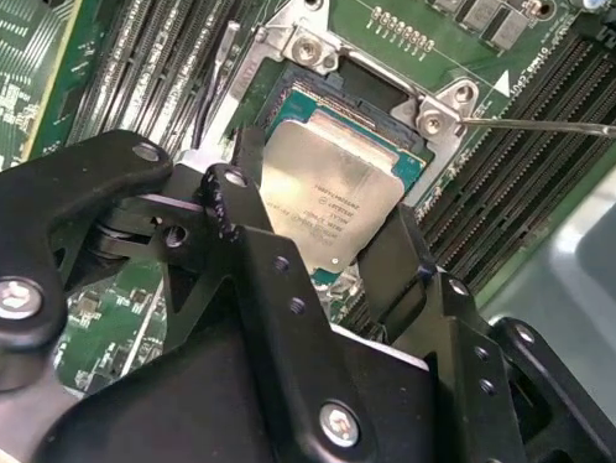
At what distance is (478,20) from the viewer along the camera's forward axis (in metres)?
0.142

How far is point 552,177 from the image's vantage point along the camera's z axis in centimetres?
17.6

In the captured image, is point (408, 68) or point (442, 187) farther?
point (442, 187)

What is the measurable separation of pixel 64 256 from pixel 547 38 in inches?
5.90

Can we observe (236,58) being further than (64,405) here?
Yes

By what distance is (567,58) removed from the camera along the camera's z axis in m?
0.152

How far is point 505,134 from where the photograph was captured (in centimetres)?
16.3

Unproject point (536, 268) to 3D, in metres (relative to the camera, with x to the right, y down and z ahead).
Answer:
(0.087, 0.014, 0.191)

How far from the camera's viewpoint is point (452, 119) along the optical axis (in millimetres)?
159

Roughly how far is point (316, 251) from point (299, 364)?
0.289ft

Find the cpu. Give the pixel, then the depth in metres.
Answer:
(334, 198), 0.145 metres

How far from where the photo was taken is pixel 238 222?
94 mm

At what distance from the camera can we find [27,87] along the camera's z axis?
0.151 meters

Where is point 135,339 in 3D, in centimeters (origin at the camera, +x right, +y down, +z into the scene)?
(-7.3, 4.6, 20.6)

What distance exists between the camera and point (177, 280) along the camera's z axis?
0.107m

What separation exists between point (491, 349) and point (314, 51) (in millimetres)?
95

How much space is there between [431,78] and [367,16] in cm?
2.8

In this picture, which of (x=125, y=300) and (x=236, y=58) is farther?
(x=125, y=300)
